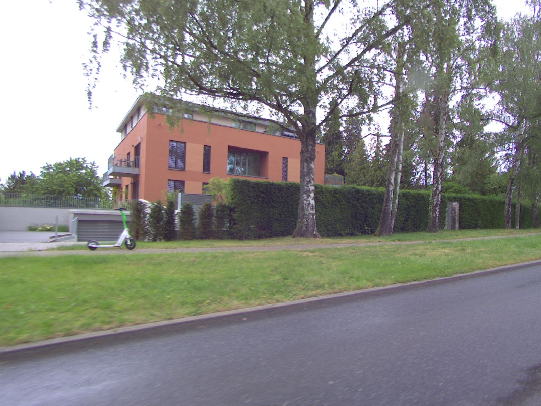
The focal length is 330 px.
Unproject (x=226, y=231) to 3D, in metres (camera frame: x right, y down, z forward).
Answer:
(-2.03, 1.25, 15.23)

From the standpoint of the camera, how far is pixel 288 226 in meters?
16.3

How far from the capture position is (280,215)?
16.0 m

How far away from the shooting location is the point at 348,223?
1867cm

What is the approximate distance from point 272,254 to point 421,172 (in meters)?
30.4

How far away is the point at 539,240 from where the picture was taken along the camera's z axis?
44.7 feet

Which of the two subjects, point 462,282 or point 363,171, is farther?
point 363,171

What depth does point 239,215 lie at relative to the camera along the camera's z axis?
14840 mm

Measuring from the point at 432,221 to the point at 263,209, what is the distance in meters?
10.9

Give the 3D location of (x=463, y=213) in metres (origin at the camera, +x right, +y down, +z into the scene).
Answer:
(14.68, 0.76, 25.51)

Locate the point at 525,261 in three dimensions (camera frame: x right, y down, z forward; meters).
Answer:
(7.12, 1.57, 9.35)

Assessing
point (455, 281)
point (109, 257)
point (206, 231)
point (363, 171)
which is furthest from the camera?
point (363, 171)

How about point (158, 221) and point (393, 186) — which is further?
point (393, 186)

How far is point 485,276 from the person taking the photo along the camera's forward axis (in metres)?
7.25

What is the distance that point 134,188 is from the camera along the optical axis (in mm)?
29121

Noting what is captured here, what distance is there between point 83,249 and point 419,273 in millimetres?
8349

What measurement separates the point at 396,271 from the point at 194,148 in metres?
22.9

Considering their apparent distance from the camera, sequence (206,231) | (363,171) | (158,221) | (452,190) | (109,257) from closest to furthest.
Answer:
(109,257) < (158,221) < (206,231) < (452,190) < (363,171)

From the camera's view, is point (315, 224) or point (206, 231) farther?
point (315, 224)

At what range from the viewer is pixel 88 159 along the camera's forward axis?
48800mm

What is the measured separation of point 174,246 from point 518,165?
25.6 meters

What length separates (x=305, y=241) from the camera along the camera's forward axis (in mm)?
11866

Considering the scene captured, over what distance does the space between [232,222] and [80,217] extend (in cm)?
1259
